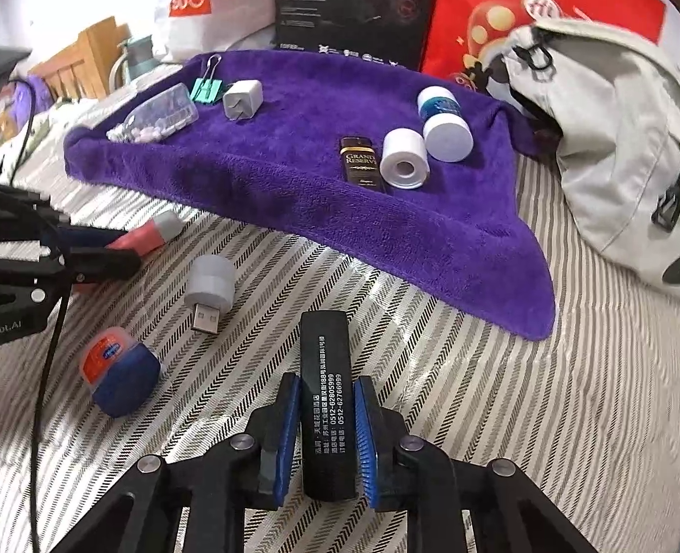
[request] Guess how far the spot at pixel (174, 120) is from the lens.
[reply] I'd say 211 mm.
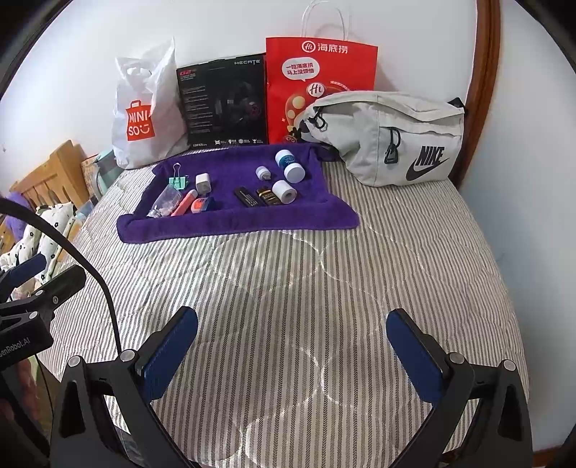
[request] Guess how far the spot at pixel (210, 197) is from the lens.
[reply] I'd say 344 mm.
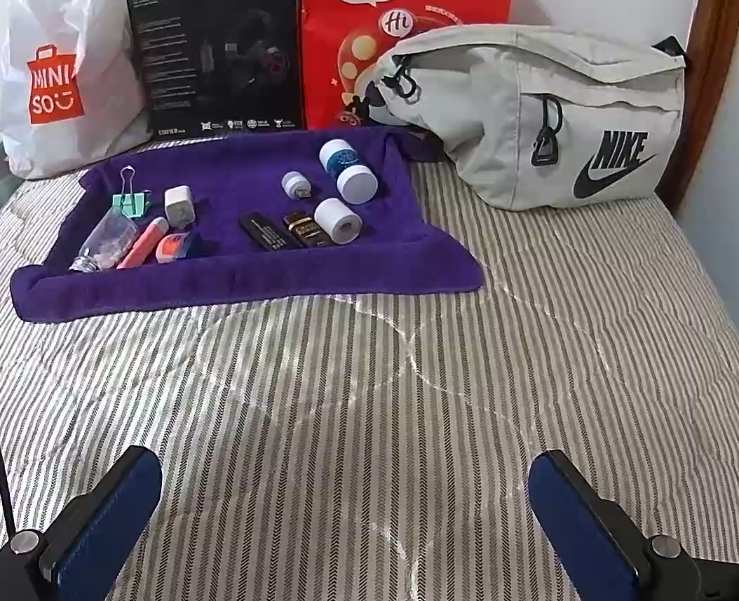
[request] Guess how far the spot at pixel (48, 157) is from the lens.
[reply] I'd say 441 mm.
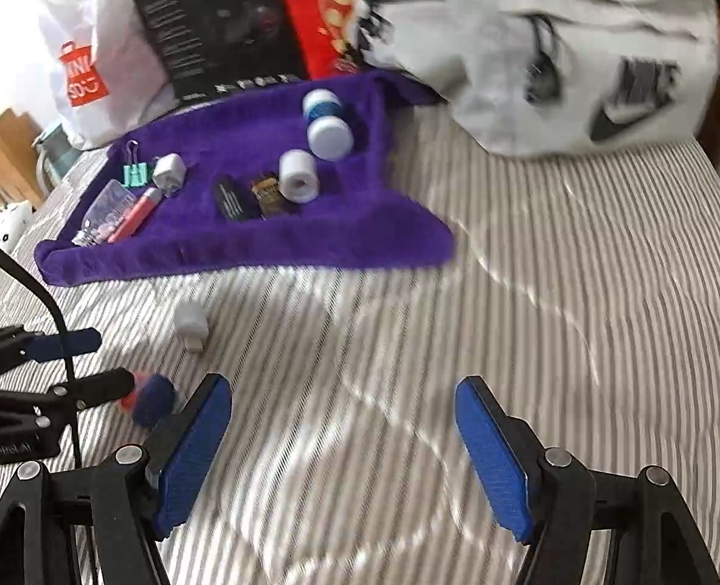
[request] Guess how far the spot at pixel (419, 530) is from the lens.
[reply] I'd say 154 mm.
